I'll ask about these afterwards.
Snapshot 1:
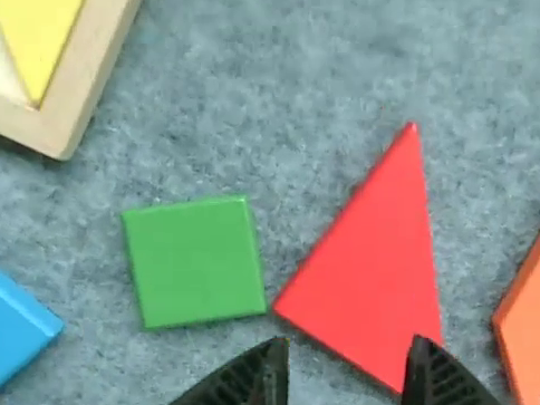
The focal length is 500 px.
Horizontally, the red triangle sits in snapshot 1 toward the right.
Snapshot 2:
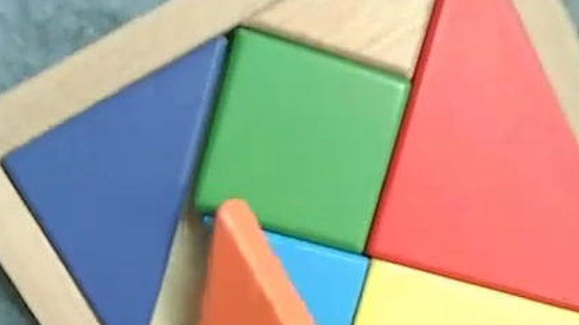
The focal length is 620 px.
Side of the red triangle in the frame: right.
